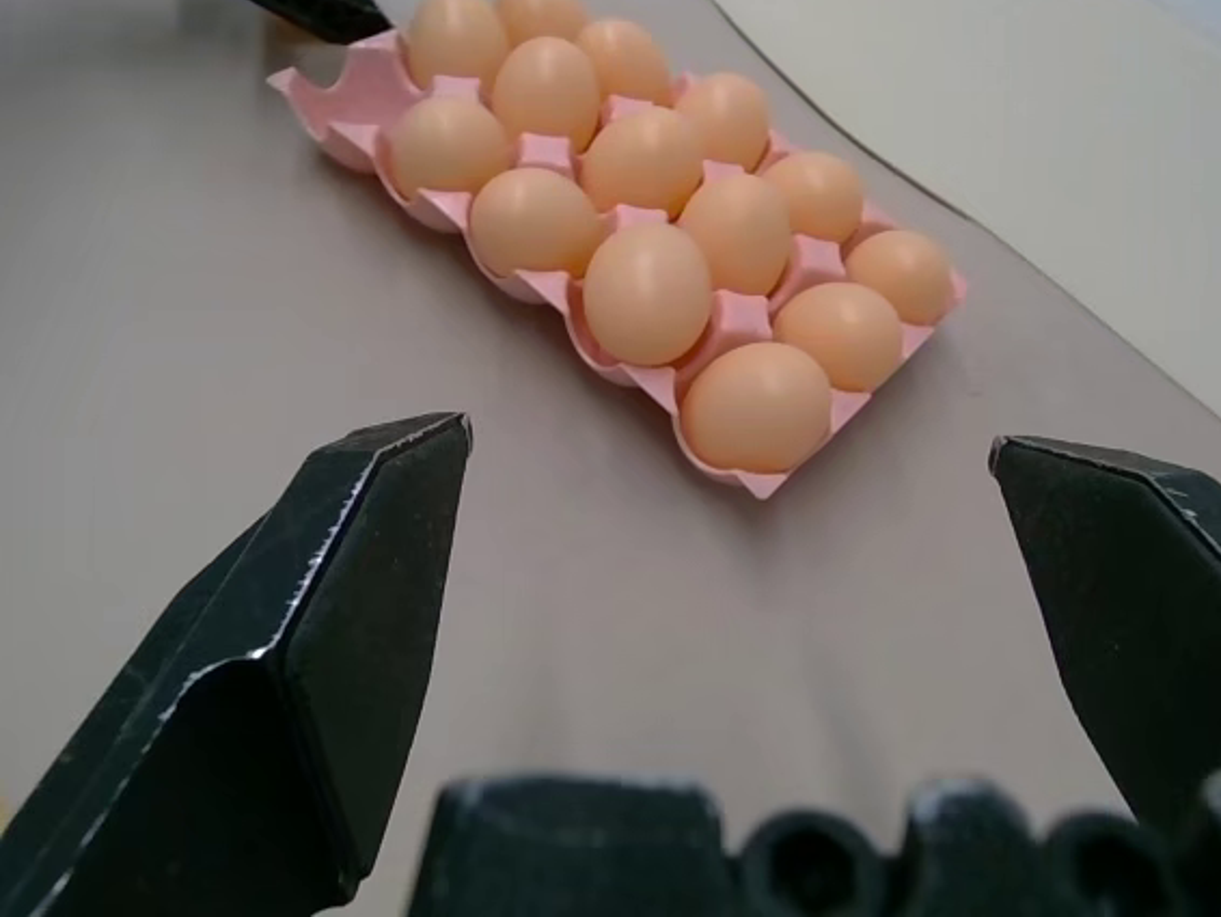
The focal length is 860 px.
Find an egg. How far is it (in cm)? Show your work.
Position in the image: (756, 411)
Edge pixels: (680, 407), (829, 407)
Apparent size = 829 - 680 = 149 px
Actual size ~ 4.3 cm
Depth = focal length * actual size / apparent size = 860 * 4.3 / 149 = 24.8 cm
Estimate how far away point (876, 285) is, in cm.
29.6
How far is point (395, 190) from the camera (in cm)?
28.6
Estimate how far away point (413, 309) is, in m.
0.29
